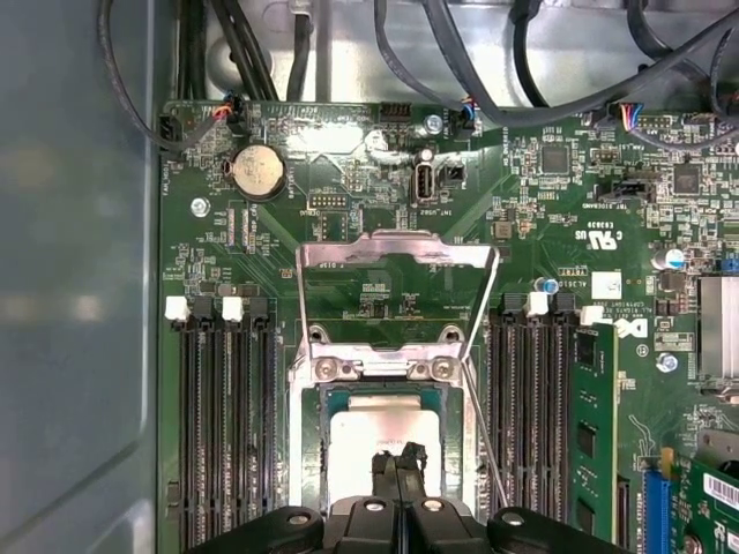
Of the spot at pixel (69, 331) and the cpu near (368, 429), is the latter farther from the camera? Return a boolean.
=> True
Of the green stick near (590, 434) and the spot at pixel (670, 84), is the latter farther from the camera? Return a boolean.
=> True
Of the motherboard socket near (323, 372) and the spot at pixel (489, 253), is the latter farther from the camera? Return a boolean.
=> False
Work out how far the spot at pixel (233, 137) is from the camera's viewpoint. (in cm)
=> About 18.6 cm
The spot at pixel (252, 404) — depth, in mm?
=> About 183 mm
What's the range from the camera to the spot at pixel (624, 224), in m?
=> About 0.194 m
